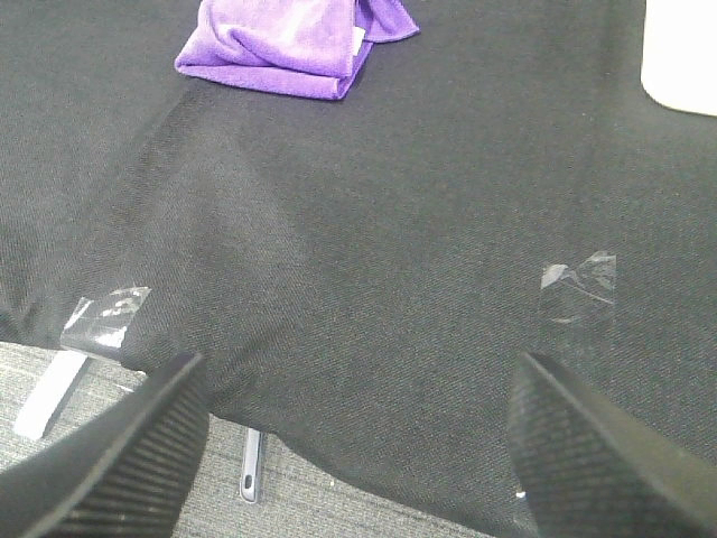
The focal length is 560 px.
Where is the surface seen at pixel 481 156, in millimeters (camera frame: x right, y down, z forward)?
(95, -72, 434)

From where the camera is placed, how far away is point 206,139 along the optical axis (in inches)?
18.34

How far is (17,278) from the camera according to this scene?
1.322 ft

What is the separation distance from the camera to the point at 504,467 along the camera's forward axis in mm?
310

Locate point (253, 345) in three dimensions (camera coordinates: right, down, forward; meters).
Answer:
(-0.067, 0.062, 0.360)

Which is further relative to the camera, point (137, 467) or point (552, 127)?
point (552, 127)

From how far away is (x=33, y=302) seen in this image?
39.2 centimetres

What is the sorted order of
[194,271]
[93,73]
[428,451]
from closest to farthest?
1. [428,451]
2. [194,271]
3. [93,73]

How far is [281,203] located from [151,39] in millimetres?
252

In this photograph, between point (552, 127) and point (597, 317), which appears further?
point (552, 127)

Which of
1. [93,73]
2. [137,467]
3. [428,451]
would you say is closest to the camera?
[137,467]

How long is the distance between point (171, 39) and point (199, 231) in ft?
0.78

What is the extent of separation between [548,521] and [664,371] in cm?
27.0

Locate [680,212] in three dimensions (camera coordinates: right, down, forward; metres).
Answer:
(0.222, -0.026, 0.390)

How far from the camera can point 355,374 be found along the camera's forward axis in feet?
1.13

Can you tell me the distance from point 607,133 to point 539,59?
10.0 centimetres

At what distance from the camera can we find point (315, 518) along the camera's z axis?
0.98m

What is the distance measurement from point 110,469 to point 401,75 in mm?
462

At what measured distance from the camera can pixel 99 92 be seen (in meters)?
0.51

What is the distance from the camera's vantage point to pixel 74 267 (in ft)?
1.33

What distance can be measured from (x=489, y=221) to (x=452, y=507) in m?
0.19

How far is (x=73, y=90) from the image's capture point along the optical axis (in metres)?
0.51

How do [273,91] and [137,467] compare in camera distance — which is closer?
[137,467]
